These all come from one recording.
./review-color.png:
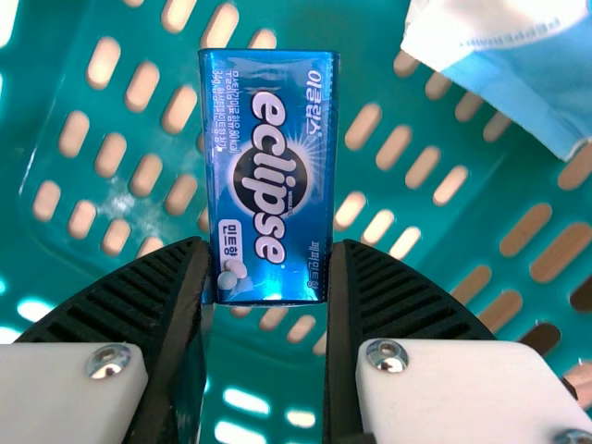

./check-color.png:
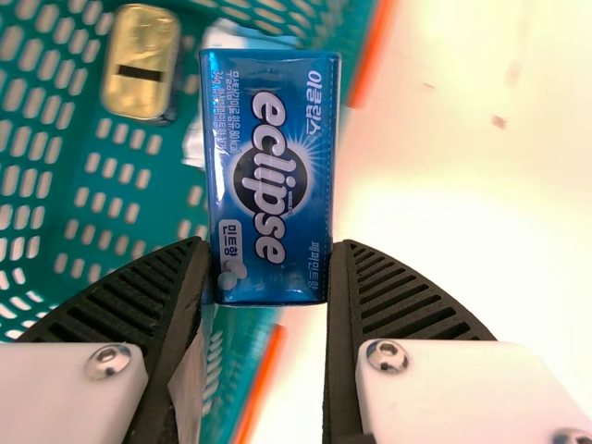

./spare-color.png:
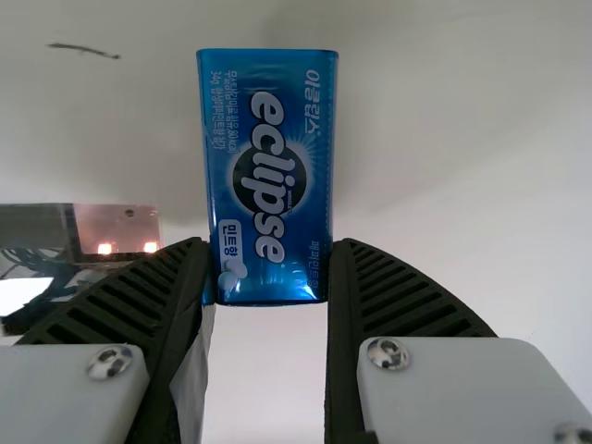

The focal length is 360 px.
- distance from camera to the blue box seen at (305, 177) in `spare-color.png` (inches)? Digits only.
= 4.3
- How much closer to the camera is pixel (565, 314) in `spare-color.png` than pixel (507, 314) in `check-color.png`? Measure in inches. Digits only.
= 3.1
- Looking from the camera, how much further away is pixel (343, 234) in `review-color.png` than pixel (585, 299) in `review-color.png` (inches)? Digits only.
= 2.7
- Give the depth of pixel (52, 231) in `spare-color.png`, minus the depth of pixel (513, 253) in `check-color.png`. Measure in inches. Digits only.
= -4.9
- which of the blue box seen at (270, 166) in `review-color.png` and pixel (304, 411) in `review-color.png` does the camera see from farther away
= pixel (304, 411) in `review-color.png`
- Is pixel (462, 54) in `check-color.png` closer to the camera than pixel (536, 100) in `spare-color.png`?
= nope
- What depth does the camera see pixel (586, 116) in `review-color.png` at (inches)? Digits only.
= 5.1
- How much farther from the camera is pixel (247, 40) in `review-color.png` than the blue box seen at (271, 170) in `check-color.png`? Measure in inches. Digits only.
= 1.8
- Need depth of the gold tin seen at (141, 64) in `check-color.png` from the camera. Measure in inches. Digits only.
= 12.7
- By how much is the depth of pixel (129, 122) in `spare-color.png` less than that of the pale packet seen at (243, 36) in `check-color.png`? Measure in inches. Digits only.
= 8.1
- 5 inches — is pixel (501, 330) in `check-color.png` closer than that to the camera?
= nope
